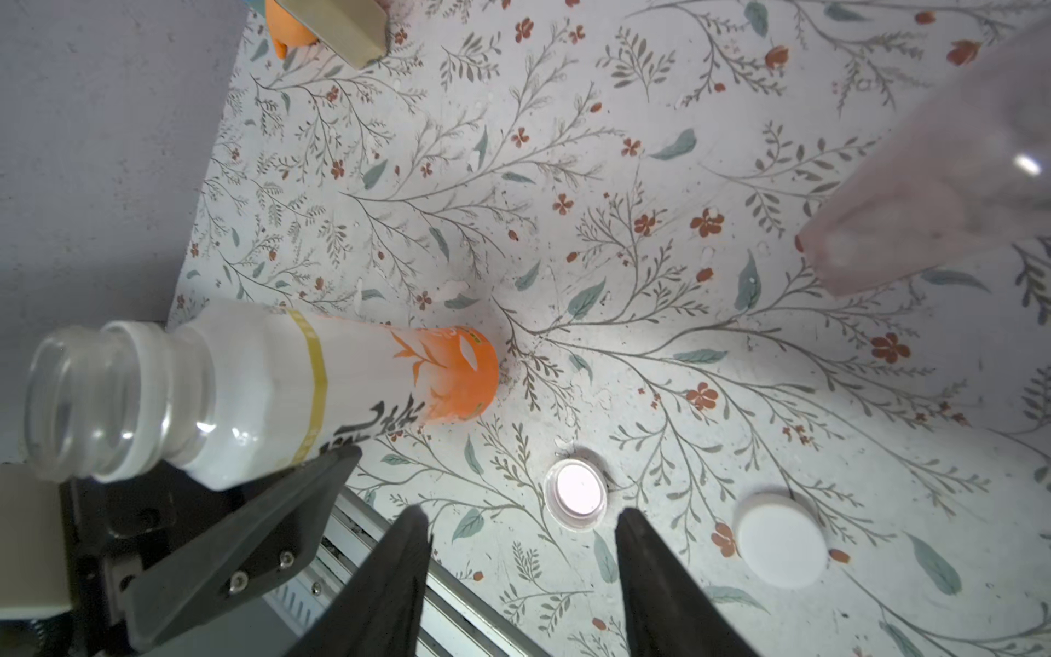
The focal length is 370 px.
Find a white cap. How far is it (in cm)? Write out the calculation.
Location: (783, 548)
Edges: (751, 569), (808, 512)
Span in pixels = √((808 − 751)² + (569 − 512)²) = 81 px
Real span ≈ 4.0 cm
Depth = focal length × real span ÷ span in pixels = 370 × 4.0 ÷ 81 = 18.3 cm
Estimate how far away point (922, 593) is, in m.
0.171
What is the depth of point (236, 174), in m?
0.428
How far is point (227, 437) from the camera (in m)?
0.113
